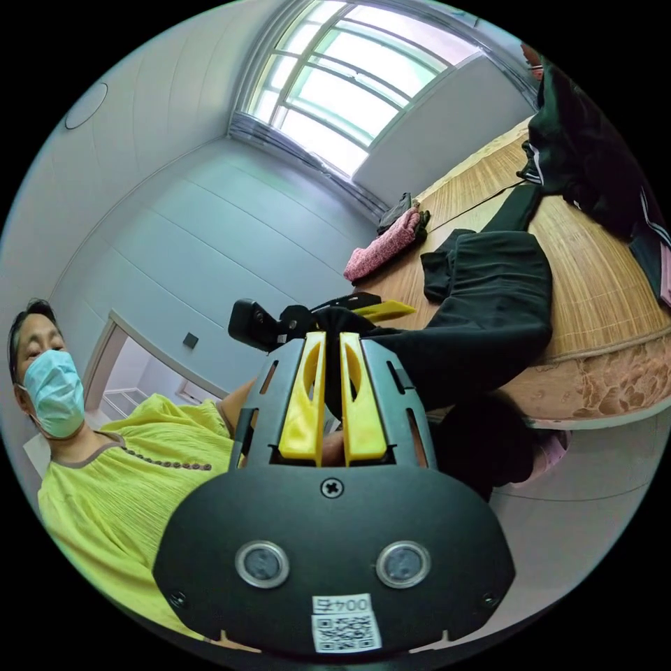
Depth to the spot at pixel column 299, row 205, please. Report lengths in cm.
192.3 centimetres
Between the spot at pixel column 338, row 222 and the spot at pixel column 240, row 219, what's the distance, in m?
1.130 metres
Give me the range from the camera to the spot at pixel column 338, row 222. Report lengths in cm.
210.6 centimetres
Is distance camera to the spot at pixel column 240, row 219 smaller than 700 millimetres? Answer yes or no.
no
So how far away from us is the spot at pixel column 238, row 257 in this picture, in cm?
155.2 centimetres
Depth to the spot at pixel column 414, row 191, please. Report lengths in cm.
174.3 centimetres
